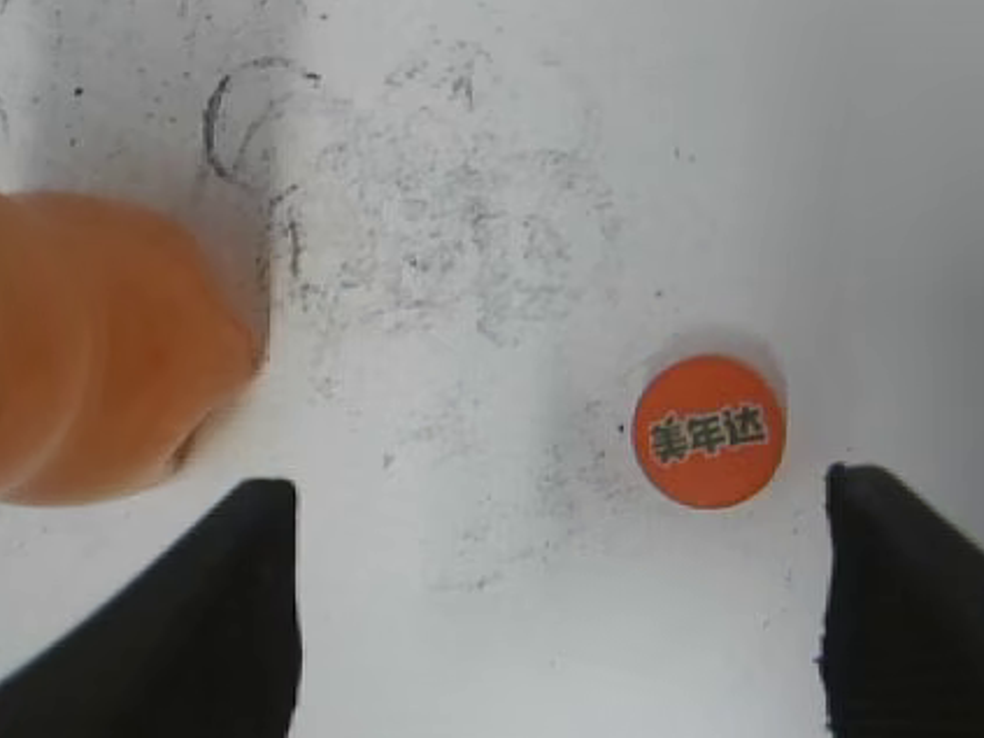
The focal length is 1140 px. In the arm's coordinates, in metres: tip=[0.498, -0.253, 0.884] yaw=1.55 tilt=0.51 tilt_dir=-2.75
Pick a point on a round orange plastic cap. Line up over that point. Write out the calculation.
Round orange plastic cap: at (710, 417)
Going straight down, the gripper lands at: (662, 479)
Error right in the picture ≈ 0.009 m
Error up in the picture ≈ 0.012 m
Picture right, in the arm's axes = (cos(yaw), sin(yaw)) = (cos(1.55), sin(1.55)) = (0.021, 1.000)
Picture up, in the arm's axes = (-sin(yaw), cos(yaw)) = (-1.000, 0.021)
Move = error right * picture right + error up * picture up = 0.009 * (0.021, 1.000) + 0.012 * (-1.000, 0.021) = (-0.012, 0.009) m
Goal = tip + move = (0.498, -0.253) + (-0.012, 0.009) = (0.486, -0.244) m
Distance to move = sqrt((-0.012)^2 + 0.009^2) = 0.015 m
Lined up already (within 0.02 m)? 0.015 < 0.02, so yes
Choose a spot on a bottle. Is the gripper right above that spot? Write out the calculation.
Bottle: at (33, 348)
Going straight down, the gripper lands at: (662, 479)
Error right in the picture ≈ -0.088 m
Error up in the picture ≈ 0.024 m
Picture right, in the arm's axes = (cos(yaw), sin(yaw)) = (cos(1.55), sin(1.55)) = (0.021, 1.000)
Picture up, in the arm's axes = (-sin(yaw), cos(yaw)) = (-1.000, 0.021)
Move = error right * picture right + error up * picture up = -0.088 * (0.021, 1.000) + 0.024 * (-1.000, 0.021) = (-0.026, -0.087) m
Goal = tip + move = (0.498, -0.253) + (-0.026, -0.087) = (0.472, -0.340) m
Distance to move = sqrt((-0.026)^2 + (-0.087)^2) = 0.091 m
Lined up (within 0.02 m)? 0.091 >= 0.02, so no
